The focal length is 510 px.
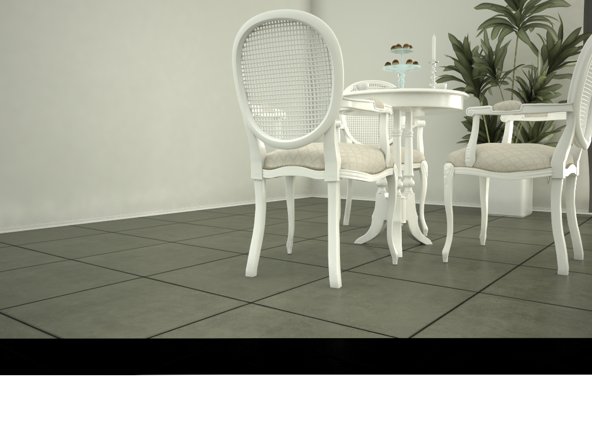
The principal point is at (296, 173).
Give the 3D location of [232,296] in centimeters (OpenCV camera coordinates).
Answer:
(-23, 45, 186)

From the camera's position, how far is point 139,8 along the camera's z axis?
4.17m

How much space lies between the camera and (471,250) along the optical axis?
108 inches

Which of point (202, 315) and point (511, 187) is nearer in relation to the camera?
point (202, 315)

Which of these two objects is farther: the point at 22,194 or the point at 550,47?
the point at 550,47

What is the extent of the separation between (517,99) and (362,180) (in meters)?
3.22

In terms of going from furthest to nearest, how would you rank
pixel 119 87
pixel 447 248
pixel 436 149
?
pixel 436 149, pixel 119 87, pixel 447 248

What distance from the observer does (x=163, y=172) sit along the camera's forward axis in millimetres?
4393

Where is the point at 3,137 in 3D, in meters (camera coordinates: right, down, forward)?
(-1.93, -0.24, 3.36)

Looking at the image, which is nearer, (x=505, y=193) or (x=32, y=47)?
(x=32, y=47)

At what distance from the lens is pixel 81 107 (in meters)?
3.79

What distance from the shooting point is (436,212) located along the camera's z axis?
4.49 meters

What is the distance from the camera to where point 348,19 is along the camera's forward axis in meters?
5.73

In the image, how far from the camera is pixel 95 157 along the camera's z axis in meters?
3.89

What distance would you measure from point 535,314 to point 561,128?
3081 mm

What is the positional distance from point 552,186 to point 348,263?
0.96 m

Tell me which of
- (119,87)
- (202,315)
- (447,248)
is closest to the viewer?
(202,315)

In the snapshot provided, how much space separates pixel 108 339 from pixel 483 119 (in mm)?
3837

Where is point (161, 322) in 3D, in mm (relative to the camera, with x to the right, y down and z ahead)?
(-414, 460, 1574)

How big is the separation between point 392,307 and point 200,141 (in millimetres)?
3316

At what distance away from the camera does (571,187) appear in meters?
2.48

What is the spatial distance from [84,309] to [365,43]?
15.0 ft

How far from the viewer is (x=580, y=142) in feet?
7.28
